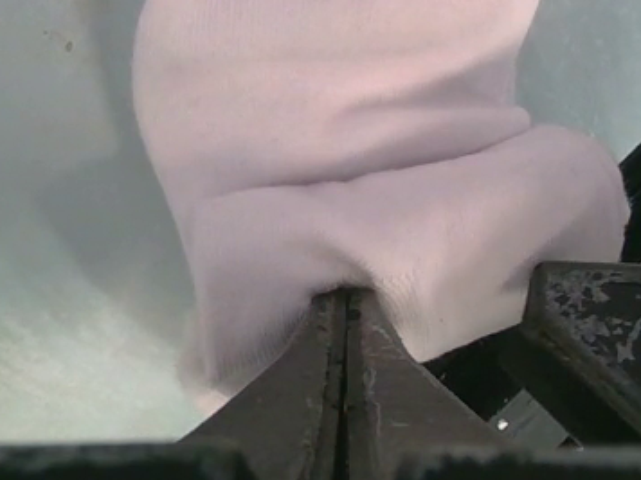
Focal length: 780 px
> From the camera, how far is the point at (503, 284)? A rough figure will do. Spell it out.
Six inches
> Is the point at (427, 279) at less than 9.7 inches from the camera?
Yes
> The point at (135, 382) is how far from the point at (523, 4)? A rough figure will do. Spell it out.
Four inches
